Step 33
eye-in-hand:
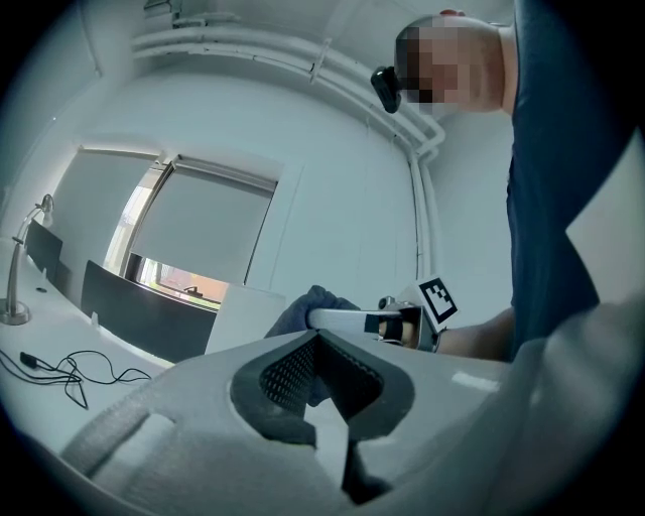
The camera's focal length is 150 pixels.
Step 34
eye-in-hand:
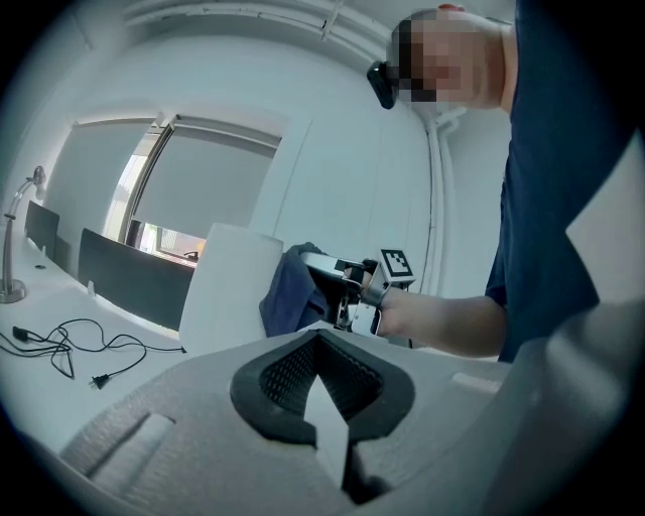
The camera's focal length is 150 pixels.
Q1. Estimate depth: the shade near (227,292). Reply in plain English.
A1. 17.0 cm, roughly.

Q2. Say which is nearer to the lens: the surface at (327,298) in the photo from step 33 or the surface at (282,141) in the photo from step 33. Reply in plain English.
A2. Going with the surface at (327,298) in the photo from step 33.

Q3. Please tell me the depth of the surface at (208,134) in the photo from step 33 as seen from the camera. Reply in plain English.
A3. Close to 62.0 cm.

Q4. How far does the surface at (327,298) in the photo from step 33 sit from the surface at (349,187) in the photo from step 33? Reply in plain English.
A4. They're about 91.8 cm apart.

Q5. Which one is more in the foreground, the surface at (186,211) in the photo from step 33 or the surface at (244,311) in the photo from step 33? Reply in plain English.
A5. The surface at (244,311) in the photo from step 33 is closer to the camera.

